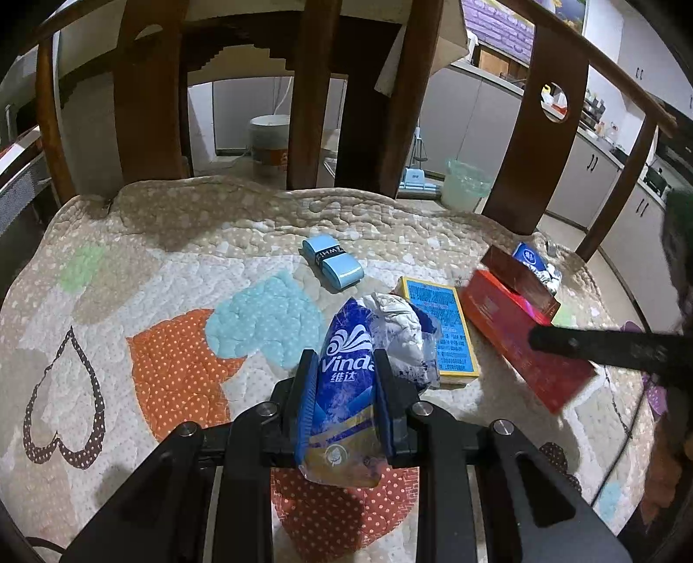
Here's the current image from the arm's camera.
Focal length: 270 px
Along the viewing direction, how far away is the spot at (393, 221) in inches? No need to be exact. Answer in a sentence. I'd estimate 11 inches.
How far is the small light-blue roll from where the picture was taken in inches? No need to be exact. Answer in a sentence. The small light-blue roll sits about 9 inches away.
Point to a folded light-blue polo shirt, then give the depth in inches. I don't see a folded light-blue polo shirt.
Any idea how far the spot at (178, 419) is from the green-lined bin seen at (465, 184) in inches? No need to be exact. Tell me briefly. ~53 inches
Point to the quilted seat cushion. (129, 282)
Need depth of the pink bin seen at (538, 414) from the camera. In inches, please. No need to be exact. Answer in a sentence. I'd need a view that shows the pink bin, and this one doesn't.
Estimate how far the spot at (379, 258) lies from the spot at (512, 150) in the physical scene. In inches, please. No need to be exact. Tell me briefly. Roughly 8 inches.
